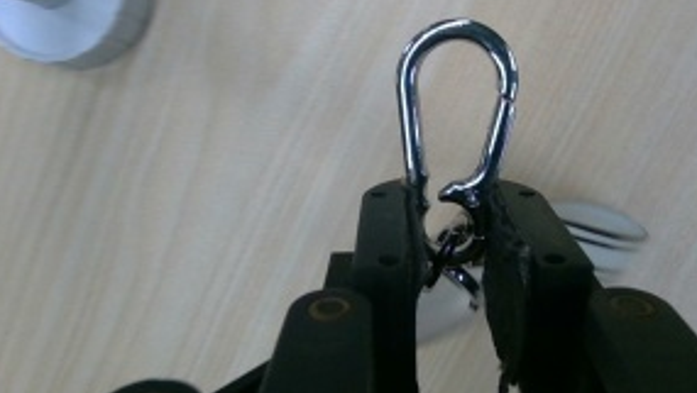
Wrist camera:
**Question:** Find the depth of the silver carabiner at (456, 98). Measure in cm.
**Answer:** 18.4 centimeters.

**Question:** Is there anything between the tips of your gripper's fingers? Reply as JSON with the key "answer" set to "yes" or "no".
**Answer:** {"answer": "yes"}

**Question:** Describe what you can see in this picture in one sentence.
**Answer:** A black two-fingered gripper holds a shiny silver carabiner clip above a light wood-grain surface, with a round grey-white object at the top left and a blurry pale object partly hidden behind the gripper.

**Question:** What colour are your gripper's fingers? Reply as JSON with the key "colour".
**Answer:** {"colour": "black"}

